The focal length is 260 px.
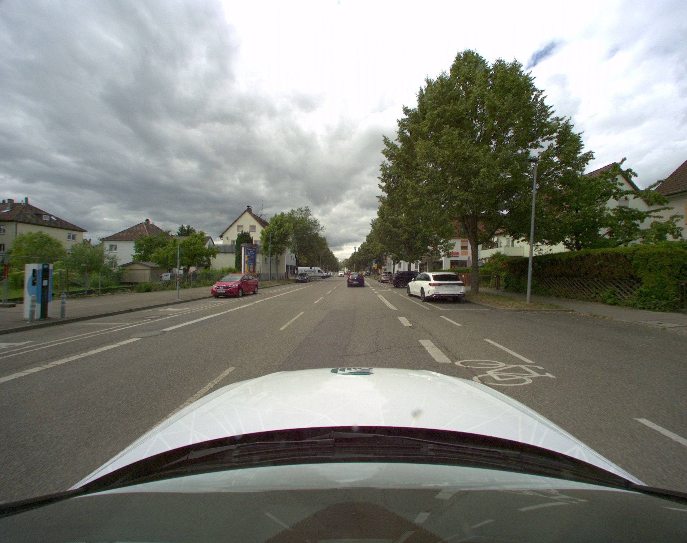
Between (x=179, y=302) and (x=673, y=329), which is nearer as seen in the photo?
(x=673, y=329)

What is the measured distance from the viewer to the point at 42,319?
7.97m

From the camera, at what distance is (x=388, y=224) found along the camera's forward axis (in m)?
28.7

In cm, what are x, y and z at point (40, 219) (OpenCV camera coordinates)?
(-5235, -847, 4374)

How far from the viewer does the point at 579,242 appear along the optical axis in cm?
1286

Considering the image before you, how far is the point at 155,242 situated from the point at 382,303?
35.2 metres

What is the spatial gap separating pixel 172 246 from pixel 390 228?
25.8 m

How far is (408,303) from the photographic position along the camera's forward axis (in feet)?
39.3

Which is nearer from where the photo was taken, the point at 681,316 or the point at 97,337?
the point at 97,337

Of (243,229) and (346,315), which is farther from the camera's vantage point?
(243,229)

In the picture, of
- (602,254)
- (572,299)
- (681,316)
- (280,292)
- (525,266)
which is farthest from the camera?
(280,292)

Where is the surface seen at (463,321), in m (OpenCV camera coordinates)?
(3.42, 1.51, 7.66)

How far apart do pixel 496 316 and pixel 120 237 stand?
55010 mm

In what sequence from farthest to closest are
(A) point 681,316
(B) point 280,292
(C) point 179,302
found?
(B) point 280,292 → (C) point 179,302 → (A) point 681,316

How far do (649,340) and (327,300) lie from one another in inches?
436

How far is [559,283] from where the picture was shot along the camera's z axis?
12.7m

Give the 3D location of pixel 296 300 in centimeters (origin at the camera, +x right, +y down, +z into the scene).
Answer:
(-273, 162, 1368)

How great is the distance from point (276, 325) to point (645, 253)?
12372mm

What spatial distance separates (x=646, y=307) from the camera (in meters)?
8.76

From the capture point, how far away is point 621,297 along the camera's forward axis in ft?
32.0

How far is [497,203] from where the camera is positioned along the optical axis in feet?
43.1

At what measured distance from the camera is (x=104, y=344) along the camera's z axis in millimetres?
5567

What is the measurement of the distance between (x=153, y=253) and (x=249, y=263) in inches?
743
